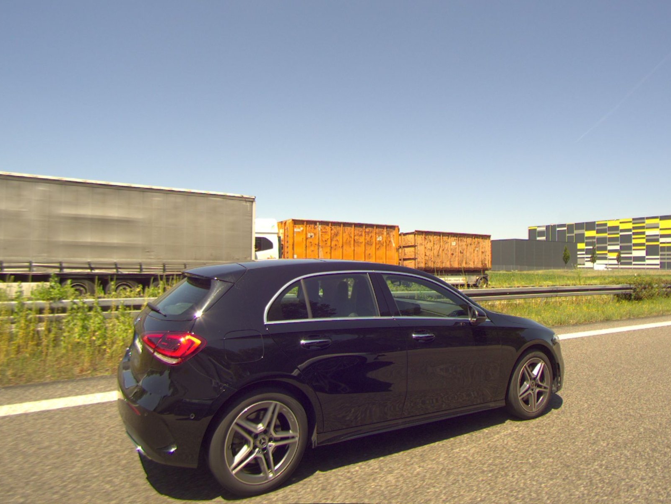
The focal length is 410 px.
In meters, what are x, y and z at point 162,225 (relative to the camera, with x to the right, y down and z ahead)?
(-6.07, -0.88, 14.45)

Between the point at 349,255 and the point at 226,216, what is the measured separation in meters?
9.13

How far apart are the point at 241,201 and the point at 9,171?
7.11 metres

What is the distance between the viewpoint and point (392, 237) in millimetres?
24677

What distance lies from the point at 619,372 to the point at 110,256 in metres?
13.9

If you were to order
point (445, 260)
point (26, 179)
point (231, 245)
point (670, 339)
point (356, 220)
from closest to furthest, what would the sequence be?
1. point (670, 339)
2. point (26, 179)
3. point (231, 245)
4. point (356, 220)
5. point (445, 260)

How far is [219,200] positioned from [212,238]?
1.41m

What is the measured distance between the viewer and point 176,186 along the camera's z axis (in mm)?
14727

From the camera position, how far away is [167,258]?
1450 centimetres

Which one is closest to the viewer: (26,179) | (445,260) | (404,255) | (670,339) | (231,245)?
(670,339)

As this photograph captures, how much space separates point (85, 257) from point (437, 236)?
1998 cm

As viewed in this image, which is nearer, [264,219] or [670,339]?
[670,339]

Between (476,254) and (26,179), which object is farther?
(476,254)

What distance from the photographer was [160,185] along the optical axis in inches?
570

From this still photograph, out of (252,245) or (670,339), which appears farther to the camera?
(252,245)

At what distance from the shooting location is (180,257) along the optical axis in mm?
14797

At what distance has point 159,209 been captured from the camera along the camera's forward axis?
570 inches

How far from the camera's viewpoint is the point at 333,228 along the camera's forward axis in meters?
22.6

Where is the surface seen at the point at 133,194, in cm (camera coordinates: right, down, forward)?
(-687, -189, 1404)

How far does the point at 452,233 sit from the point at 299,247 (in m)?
11.4

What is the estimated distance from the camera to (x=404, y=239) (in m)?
25.2

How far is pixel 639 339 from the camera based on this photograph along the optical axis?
7771mm

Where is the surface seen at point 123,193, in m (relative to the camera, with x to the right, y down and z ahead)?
(-7.14, -1.89, 13.88)
